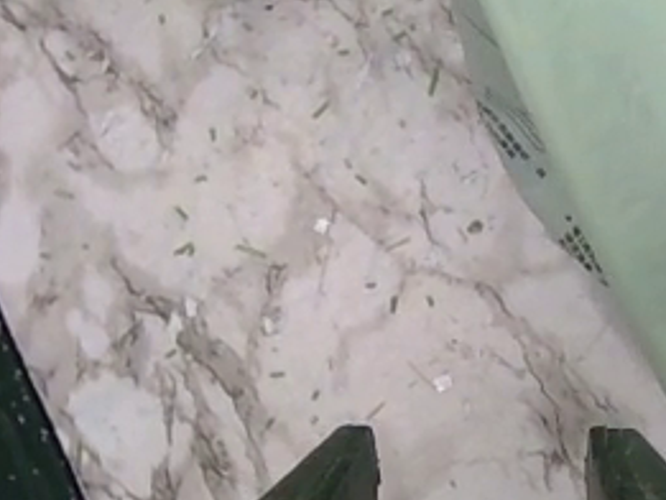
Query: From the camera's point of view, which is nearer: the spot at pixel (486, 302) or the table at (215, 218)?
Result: spot at pixel (486, 302)
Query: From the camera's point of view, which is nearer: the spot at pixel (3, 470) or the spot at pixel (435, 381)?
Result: spot at pixel (435, 381)
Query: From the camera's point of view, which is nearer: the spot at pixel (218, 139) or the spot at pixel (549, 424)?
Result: spot at pixel (549, 424)
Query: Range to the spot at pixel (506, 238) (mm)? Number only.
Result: 378
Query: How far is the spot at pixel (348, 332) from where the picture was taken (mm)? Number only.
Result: 402
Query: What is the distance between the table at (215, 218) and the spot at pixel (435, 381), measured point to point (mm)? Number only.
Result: 121
